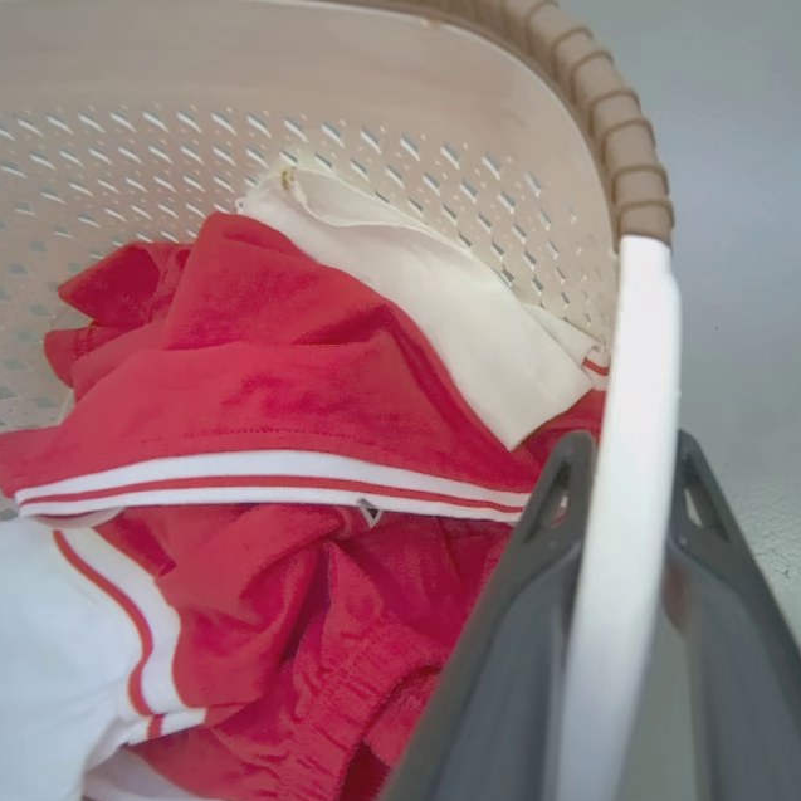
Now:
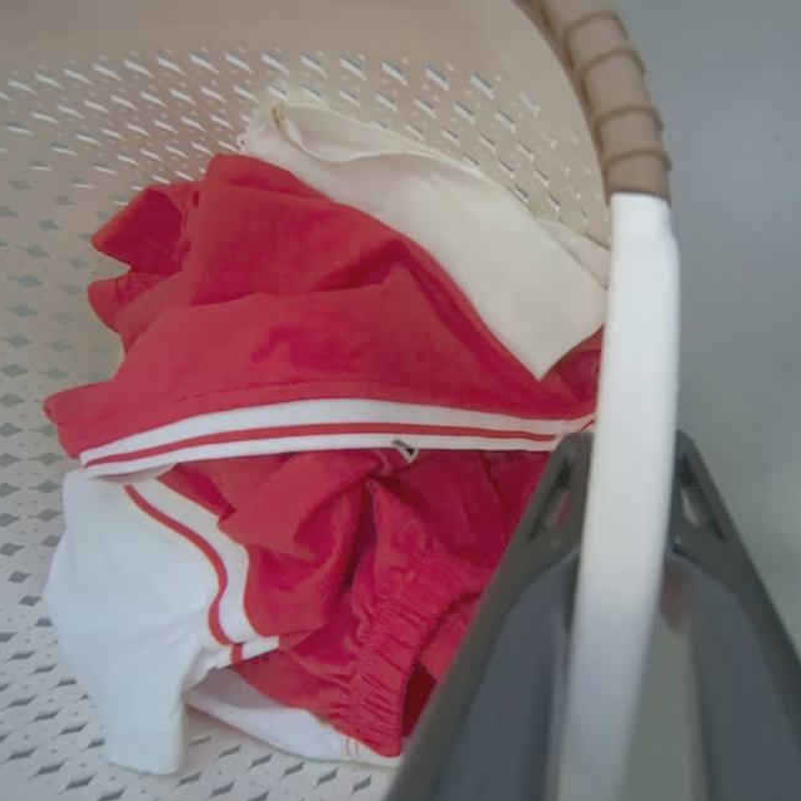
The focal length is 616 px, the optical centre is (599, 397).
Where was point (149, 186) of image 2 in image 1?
[130, 243]
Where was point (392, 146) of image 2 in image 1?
[390, 220]
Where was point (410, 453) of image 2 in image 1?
[373, 514]
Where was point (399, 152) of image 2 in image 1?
[396, 226]
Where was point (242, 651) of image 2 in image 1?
[161, 725]
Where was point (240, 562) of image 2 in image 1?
[171, 626]
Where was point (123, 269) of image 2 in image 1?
[85, 322]
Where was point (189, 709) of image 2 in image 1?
[86, 797]
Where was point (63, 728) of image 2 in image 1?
out of view
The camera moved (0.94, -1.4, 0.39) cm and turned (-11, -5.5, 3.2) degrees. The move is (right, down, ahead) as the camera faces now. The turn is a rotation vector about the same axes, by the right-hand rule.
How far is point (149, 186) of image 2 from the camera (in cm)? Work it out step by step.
In image 1: (130, 243)
Lens distortion: too large to triangulate
Depth by eye ≈ 21.7 cm
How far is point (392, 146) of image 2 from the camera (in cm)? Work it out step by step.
In image 1: (390, 220)
Lens distortion: small
With the camera's turn undone = (390, 220) rotated by (11, 5.5, -3.2) degrees = (428, 102)
Parallax in y = 102 - 146 = -44 px
Pixels from centre = 102 - 397 = -295 px
Depth = (focal length · move down - pixels from centre · move ahead) / parallax = (616 · (-1.4) - (-295) · 0.39) / (-44) = (-862.4 - (-115.05)) / (-44) = -747.35 / (-44) = 17.0 cm
